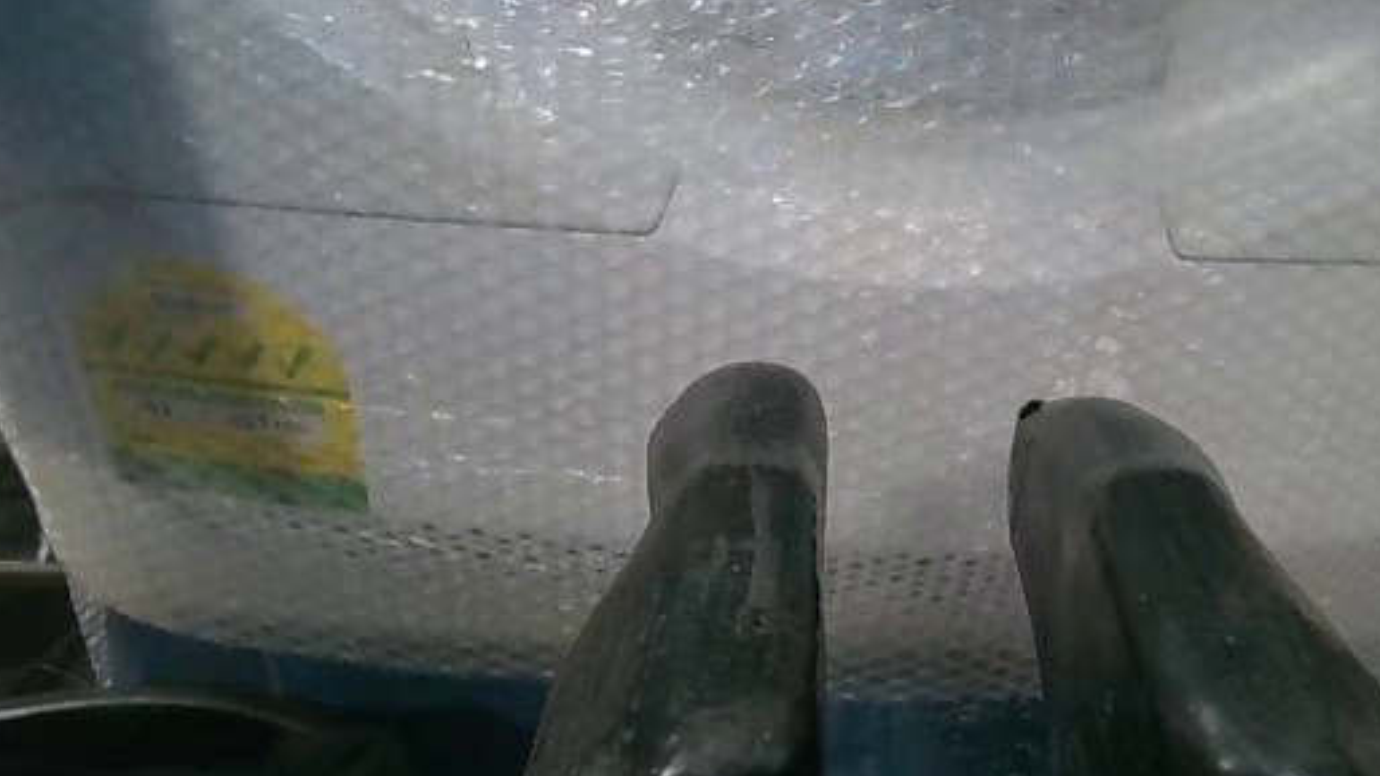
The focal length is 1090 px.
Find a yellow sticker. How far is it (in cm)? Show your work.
Location: (216, 388)
Opposite edges: (80, 358), (353, 402)
Apparent size = √((353 - 80)² + (402 - 358)²) = 277 px
Physical size ≈ 7.9 cm
Distance from the camera = focal length · physical size / apparent size = 1090 · 7.9 / 277 = 31.1 cm
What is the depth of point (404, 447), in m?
0.319
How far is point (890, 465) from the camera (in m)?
0.321
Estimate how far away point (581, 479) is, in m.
0.323
